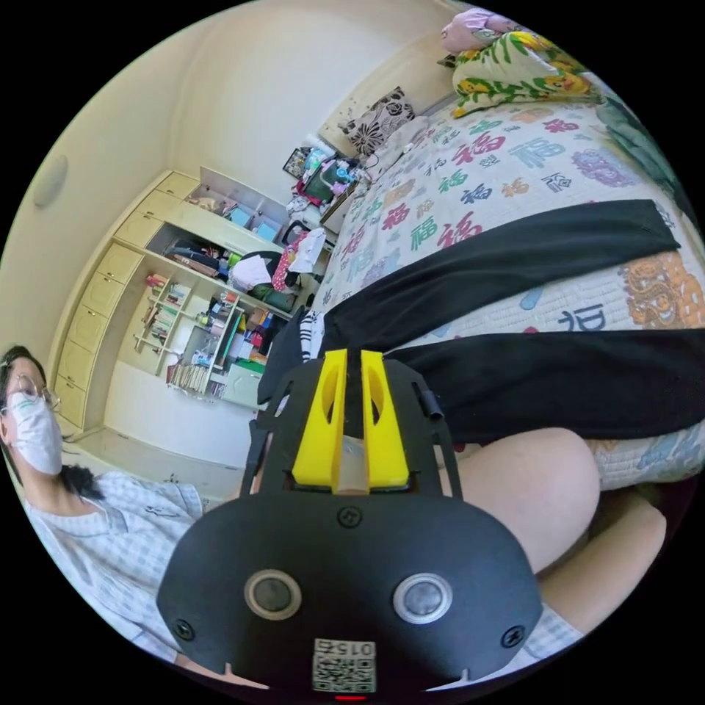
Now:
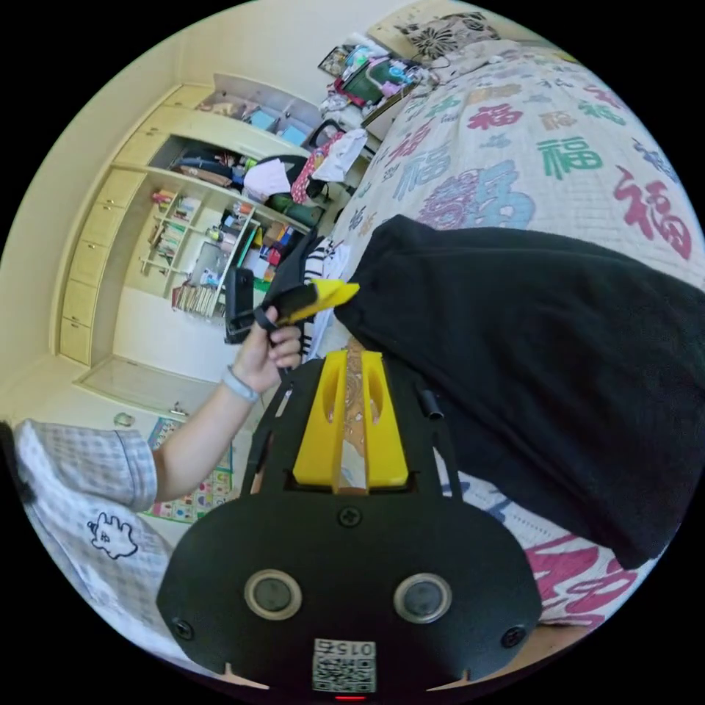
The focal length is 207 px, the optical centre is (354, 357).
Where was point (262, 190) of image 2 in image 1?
[249, 281]
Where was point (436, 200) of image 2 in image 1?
[367, 278]
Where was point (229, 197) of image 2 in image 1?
[216, 287]
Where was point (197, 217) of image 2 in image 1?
[187, 302]
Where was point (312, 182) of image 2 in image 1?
[289, 274]
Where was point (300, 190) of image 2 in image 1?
[280, 281]
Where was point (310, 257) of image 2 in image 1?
[302, 322]
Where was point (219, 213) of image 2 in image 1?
[206, 301]
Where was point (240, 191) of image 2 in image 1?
[225, 281]
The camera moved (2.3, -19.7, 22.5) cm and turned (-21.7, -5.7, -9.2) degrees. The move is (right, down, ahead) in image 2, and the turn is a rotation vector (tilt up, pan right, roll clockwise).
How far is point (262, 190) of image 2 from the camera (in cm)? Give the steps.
Match in image 1: (249, 281)
Lens distortion: too large to triangulate
Depth ≈ 110.6 cm
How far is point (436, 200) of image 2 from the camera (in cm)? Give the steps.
Match in image 1: (367, 278)
Lens distortion: too large to triangulate
Depth ≈ 26.5 cm
